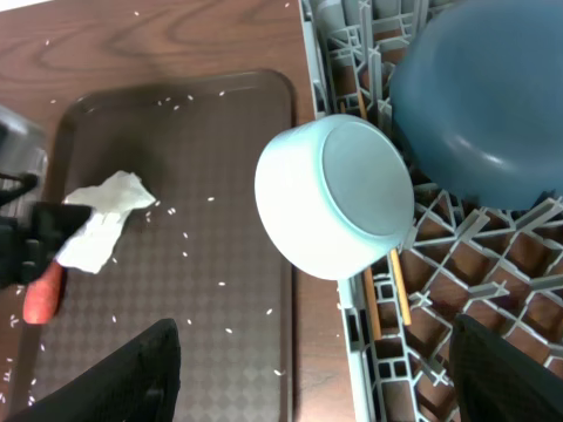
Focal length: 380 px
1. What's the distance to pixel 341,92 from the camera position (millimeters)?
415 mm
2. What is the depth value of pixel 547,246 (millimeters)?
314 mm
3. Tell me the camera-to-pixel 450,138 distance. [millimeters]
276 mm
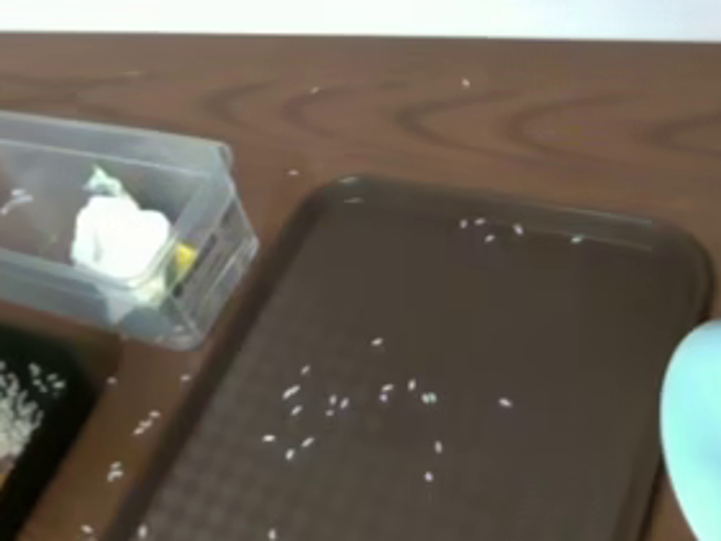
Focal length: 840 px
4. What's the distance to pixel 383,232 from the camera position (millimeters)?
624 mm
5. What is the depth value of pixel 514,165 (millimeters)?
634 mm
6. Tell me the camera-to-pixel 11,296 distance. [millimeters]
676 mm
